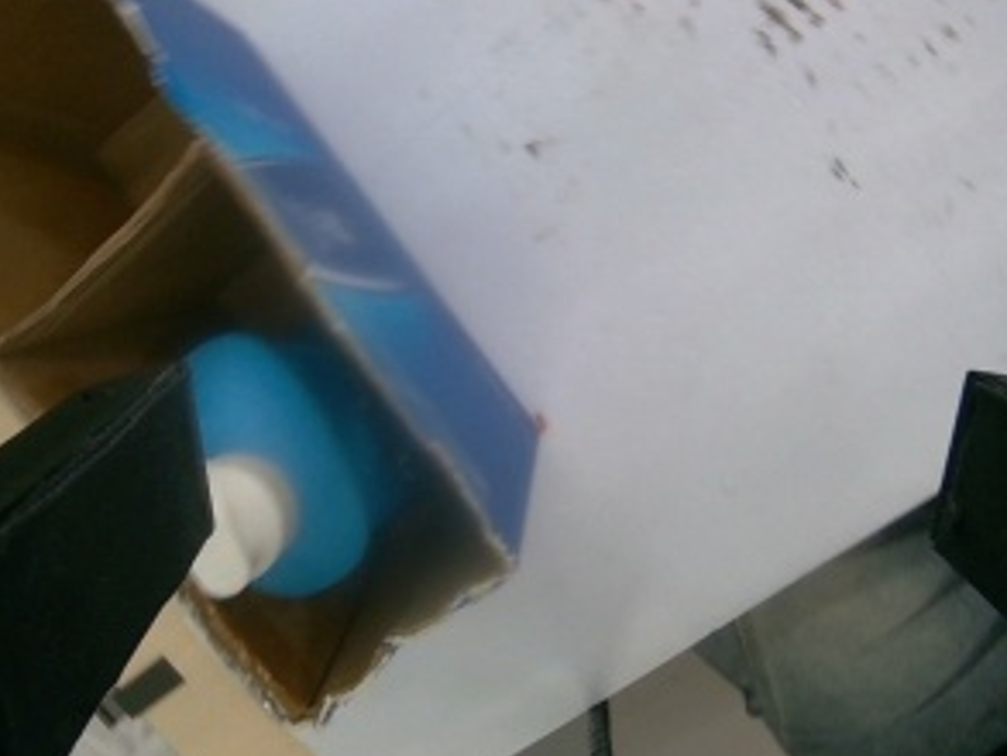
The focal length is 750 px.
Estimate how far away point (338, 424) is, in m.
0.227
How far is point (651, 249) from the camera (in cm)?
36.1
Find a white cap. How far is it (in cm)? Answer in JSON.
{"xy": [249, 537], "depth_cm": 19.1}
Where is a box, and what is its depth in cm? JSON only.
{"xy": [73, 149], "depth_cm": 34.9}
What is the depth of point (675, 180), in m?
0.355
